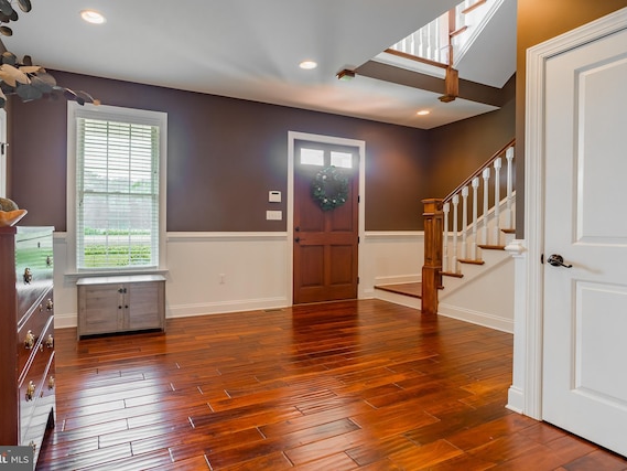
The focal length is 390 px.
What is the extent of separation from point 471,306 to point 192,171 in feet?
11.6

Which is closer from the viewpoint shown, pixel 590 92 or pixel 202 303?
pixel 590 92

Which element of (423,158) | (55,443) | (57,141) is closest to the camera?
(55,443)

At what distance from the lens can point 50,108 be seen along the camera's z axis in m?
3.92

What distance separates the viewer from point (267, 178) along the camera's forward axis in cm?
501

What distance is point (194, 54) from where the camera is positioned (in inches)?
140

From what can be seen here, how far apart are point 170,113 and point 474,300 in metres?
4.03

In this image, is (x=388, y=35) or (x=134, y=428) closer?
(x=134, y=428)

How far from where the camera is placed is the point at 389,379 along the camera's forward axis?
2742 millimetres

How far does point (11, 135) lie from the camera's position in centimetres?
376

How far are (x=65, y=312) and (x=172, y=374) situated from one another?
1.97 metres

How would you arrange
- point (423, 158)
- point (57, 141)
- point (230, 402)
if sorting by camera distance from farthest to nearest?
point (423, 158) > point (57, 141) > point (230, 402)

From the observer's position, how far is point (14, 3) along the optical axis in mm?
2815

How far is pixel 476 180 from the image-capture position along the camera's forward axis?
4.47 meters

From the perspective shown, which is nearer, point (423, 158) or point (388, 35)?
point (388, 35)

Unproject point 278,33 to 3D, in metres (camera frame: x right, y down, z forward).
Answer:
(-0.29, -1.64, 3.18)

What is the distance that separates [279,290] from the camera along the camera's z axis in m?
5.13

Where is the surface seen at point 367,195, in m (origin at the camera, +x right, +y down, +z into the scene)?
(0.80, -0.59, 5.81)

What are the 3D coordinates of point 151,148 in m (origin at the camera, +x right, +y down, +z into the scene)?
(-1.81, -0.97, 4.36)

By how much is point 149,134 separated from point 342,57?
2.26 meters

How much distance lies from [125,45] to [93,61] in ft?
1.86

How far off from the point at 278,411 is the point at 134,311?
2.25 m

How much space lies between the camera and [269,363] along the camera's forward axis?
3059 millimetres
